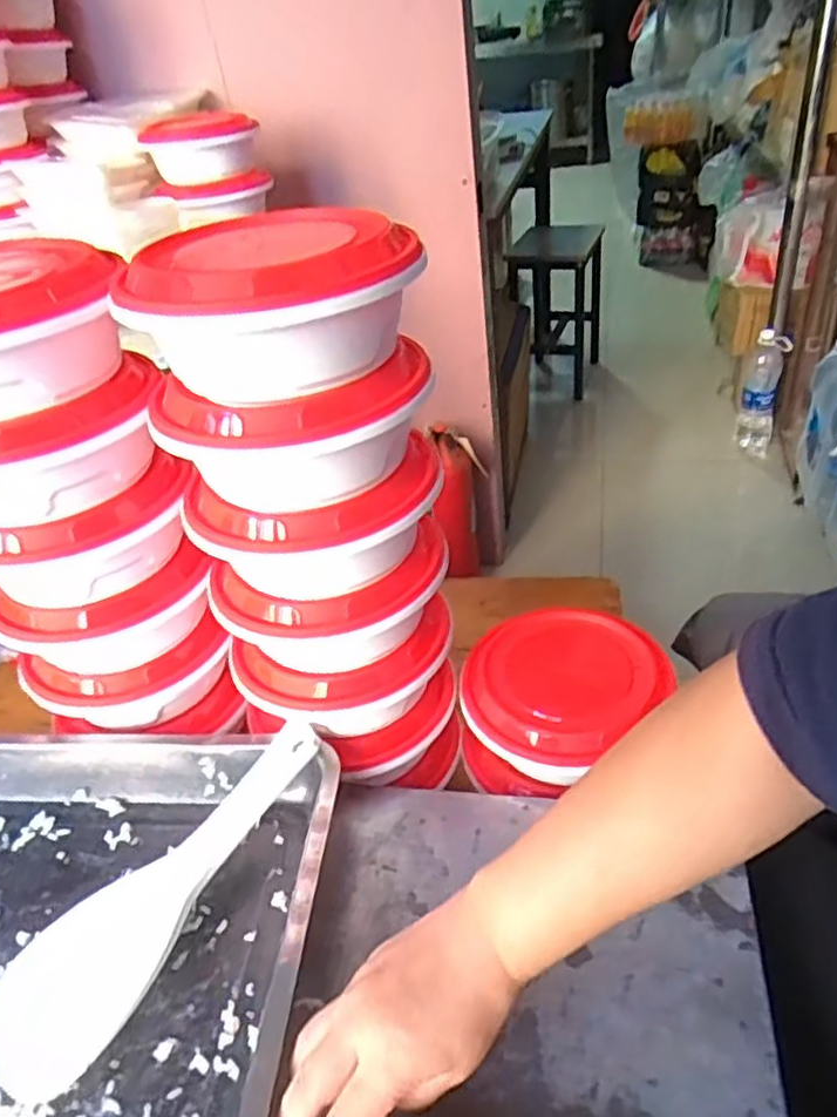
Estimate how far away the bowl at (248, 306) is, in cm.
40.9
